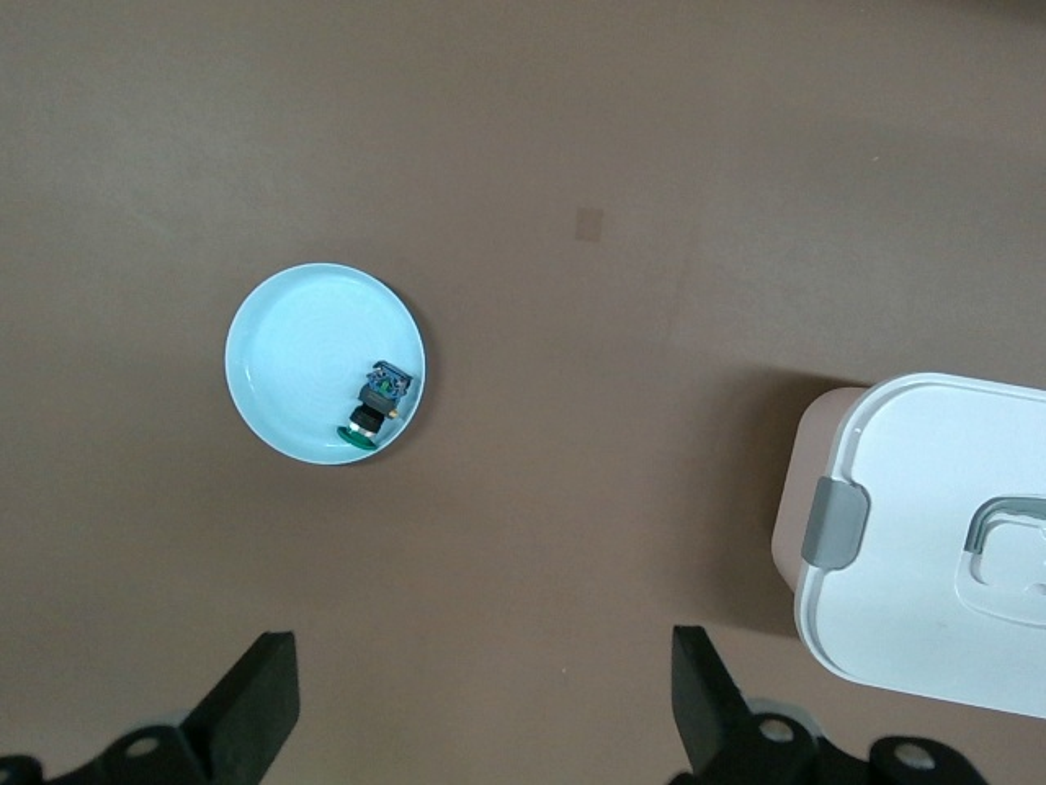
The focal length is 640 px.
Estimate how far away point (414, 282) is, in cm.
58.7
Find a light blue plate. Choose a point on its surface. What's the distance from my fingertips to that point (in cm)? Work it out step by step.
Where the fingertips would meet: at (488, 639), depth ≈ 16.4 cm
Light blue plate: at (311, 331), depth ≈ 59.0 cm
Forward = object depth - fingertip depth = 59.0 - 16.4 = 42.6 cm
Right of the fingertips ≈ -19.2 cm
Down from the fingertips ≈ -12.6 cm
Straight-line distance = √(forward² + right² + down²) = √(42.6² + (-19.2)² + (-12.6)²) = 48.4 cm
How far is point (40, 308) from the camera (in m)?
0.594
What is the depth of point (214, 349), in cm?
59.7
